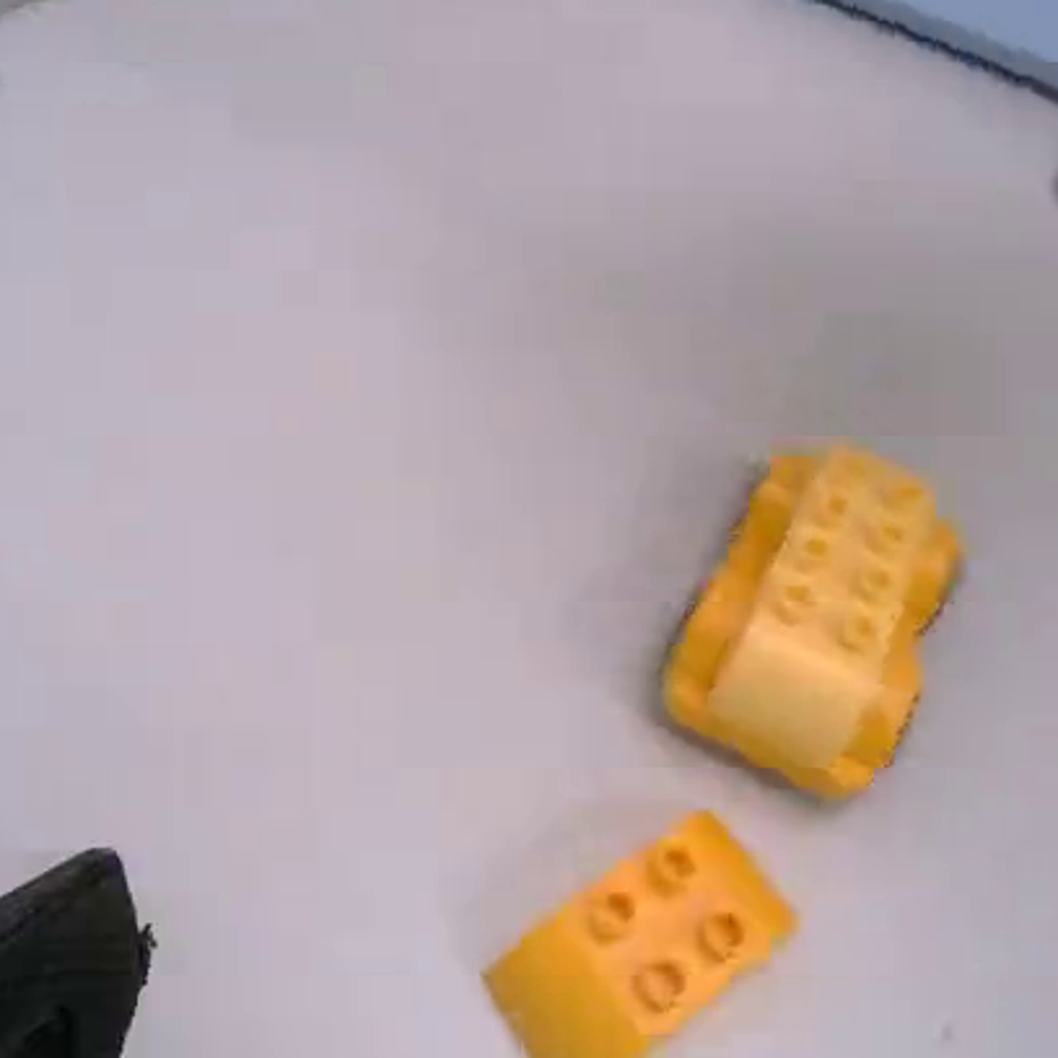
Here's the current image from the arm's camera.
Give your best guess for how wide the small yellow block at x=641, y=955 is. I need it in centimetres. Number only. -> 3.1
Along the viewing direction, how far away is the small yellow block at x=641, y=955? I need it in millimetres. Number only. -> 199
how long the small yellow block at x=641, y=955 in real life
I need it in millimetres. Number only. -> 60
